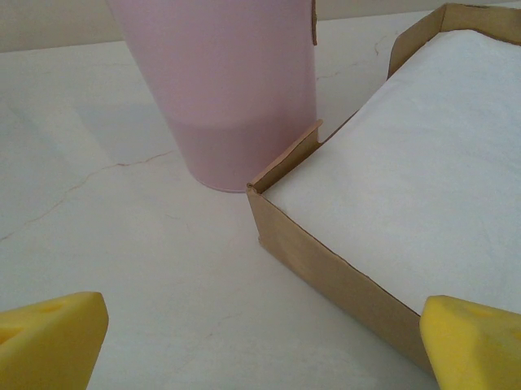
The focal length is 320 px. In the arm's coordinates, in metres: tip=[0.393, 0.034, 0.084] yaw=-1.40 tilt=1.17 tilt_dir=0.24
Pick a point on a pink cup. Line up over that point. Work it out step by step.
Pink cup: at (226, 65)
Spot straight below the gripper: (287, 365)
Offset right in the picture ≈ -0.015 m
Offset up in the picture ≈ 0.110 m
Picture right, in the arm's axes = (cos(yaw), sin(yaw)) = (cos(-1.40), sin(-1.40)) = (0.170, -0.985)
Picture up, in the arm's axes = (-sin(yaw), cos(yaw)) = (0.985, 0.170)
Move = offset right × picture right + offset up × picture up = -0.015 × (0.170, -0.985) + 0.110 × (0.985, 0.170) = (0.106, 0.033) m
Goal = tip + move = (0.393, 0.034) + (0.106, 0.033) = (0.499, 0.067) m
Distance to move = √(0.106² + 0.033²) = 0.111 m
Lined up before moving (within 0.02 m)? 0.111 ≥ 0.02, so no
